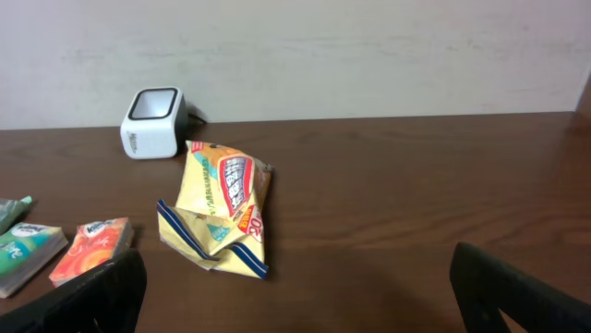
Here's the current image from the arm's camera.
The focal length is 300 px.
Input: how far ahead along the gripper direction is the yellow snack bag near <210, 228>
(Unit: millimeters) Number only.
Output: 161
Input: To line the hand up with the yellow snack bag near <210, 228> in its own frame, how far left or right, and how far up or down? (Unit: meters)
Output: left: 0.079 and down: 0.101
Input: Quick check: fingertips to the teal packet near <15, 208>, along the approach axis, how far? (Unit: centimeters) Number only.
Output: 24.3
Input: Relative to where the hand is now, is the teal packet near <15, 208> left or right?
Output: left
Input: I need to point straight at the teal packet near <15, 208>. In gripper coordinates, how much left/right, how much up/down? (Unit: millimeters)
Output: left: 351 and down: 134
